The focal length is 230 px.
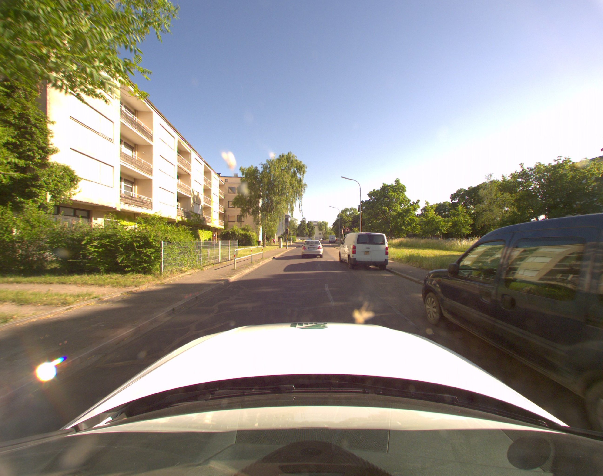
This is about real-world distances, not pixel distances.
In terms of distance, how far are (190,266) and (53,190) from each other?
23.2 feet

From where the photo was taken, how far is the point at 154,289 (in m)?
6.68

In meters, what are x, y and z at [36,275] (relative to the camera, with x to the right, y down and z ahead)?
(-9.08, 1.28, 7.62)

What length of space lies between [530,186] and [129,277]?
146ft

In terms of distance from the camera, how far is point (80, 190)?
1182cm

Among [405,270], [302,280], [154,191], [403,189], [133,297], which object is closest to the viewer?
[133,297]

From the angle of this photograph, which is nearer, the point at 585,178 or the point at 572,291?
the point at 572,291

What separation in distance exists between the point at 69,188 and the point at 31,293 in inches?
324

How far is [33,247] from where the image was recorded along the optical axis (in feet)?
24.8

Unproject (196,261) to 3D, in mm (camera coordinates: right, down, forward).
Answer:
(-5073, 1132, 10529)

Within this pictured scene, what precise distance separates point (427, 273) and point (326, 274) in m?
5.47

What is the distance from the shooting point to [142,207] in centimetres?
1736

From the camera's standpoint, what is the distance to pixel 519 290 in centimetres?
232

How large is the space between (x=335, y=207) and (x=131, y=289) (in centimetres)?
4791

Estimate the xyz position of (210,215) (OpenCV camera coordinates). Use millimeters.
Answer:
(-14929, -3338, 35262)

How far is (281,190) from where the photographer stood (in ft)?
94.2

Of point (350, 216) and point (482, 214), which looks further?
point (350, 216)

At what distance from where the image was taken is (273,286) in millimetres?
7333

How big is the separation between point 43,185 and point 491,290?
15.6 metres

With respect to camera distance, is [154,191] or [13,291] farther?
[154,191]

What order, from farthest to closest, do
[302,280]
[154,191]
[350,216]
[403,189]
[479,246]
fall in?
[350,216], [403,189], [154,191], [302,280], [479,246]

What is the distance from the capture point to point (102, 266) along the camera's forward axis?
7688mm

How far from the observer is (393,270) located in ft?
35.8
